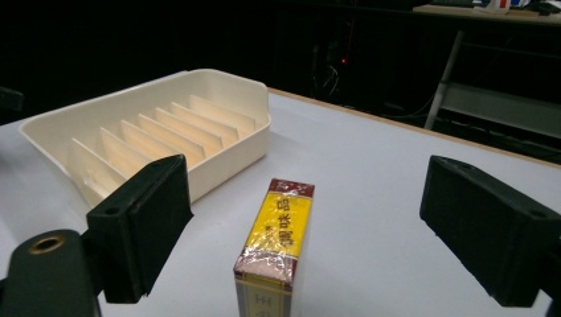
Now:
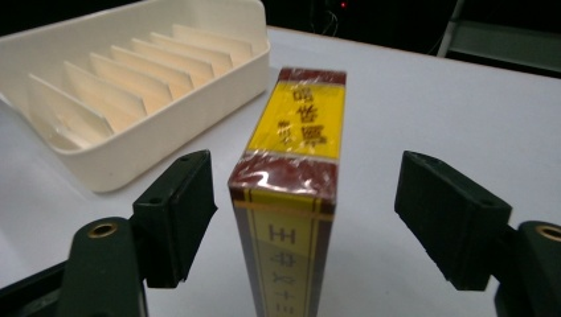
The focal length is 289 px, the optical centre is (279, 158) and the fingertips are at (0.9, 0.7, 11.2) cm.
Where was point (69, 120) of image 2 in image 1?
[96, 174]
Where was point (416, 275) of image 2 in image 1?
out of view
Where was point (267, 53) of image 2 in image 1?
[268, 126]
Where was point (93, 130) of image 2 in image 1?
[116, 184]
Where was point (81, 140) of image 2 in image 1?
[104, 192]
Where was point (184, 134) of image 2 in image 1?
[194, 194]
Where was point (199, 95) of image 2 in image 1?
[208, 164]
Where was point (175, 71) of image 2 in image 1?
[190, 142]
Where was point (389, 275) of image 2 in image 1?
out of view
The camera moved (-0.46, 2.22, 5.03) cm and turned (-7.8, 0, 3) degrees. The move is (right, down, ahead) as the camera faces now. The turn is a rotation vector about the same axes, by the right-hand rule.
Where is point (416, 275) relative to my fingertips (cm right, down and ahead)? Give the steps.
In image 1: out of view, so can't triangulate
Depth ≈ 16.9 cm
Right of the camera = (x - centre x) × depth / focal length = (416 - 279) × 16.9 / 289 = 8.0 cm
Down from the camera = (y - centre y) × depth / focal length = (275 - 158) × 16.9 / 289 = 6.8 cm
From the fingertips = (right, down, depth) - fingertips = (8.0, 6.8, 16.9) - (0.9, 0.7, 11.2) = (7.1, 6.1, 5.7) cm
Between the fingers? no
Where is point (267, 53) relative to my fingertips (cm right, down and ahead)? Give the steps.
In image 1: (268, 126)
Lens distortion: small
Without the rotation = (268, 126) rotated by (7.8, 0, -3) degrees = (265, 86)
Shift in y = 86 - 53 = 33 px
Pixels from centre = 86 - 158 = -72 px
Depth = (focal length × move down - pixels from centre × move ahead) / shift = (289 × 2.22 - (-72) × 5.03) / 33 = (641.58 - (-362.16)) / 33 = 1003.74 / 33 = 30.4 cm
Right of the camera = (x - centre x) × depth / focal length = (267 - 279) × 30.4 / 289 = -1.3 cm
Down from the camera = (y - centre y) × depth / focal length = (53 - 158) × 30.4 / 289 = -11.0 cm
From the fingertips = (right, down, depth) - fingertips = (-1.3, -11.0, 30.4) - (0.9, 0.7, 11.2) = (-2.2, -11.7, 19.2) cm
Between the fingers? no
